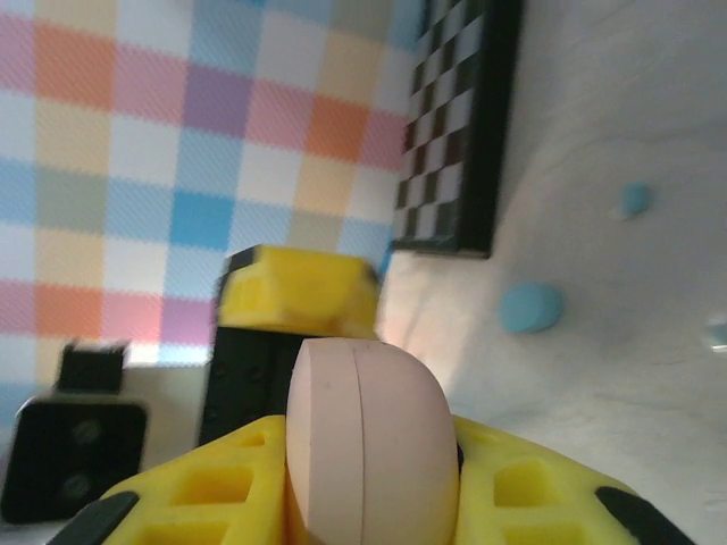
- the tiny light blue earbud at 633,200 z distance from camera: 31 centimeters
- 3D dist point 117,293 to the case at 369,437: 72 centimeters
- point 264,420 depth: 9 centimeters
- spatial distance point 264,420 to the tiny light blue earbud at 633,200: 32 centimeters
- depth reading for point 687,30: 30 centimeters
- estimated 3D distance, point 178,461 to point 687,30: 39 centimeters
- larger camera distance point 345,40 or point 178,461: point 345,40
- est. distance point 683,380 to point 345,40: 58 centimeters
